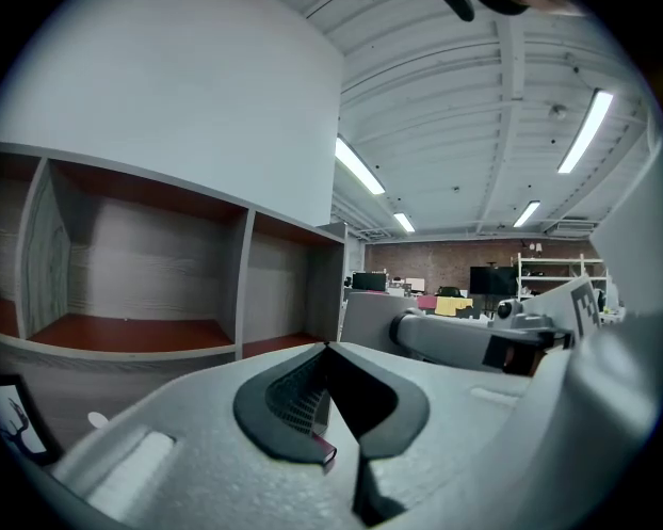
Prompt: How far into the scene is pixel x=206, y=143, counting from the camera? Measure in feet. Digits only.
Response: 0.8

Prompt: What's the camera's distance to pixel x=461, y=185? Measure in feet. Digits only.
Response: 7.1

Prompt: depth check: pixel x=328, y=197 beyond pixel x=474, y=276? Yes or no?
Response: No

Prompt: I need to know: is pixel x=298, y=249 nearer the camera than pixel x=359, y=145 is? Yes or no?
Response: Yes

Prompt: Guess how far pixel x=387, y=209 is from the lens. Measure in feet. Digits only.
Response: 10.7

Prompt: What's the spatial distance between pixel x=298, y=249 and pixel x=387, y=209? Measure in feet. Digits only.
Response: 10.8

